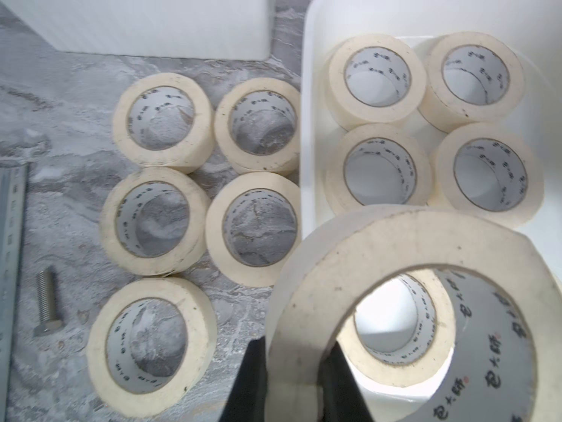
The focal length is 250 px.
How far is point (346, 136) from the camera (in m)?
0.291
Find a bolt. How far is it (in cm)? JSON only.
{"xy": [50, 324], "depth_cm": 26.6}
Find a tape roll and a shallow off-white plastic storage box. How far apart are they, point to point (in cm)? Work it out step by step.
Tape roll: at (138, 393), depth ≈ 23.5 cm
Shallow off-white plastic storage box: at (184, 29), depth ≈ 30.4 cm
Offset across the image ≈ 36.2 cm
Depth offset = 30.4 − 23.5 = 6.9 cm
Total distance = √(offset across the image² + depth offset²) = √(36.2² + 6.9²) = 36.9 cm
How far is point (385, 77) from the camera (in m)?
0.347
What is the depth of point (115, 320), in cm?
25.1
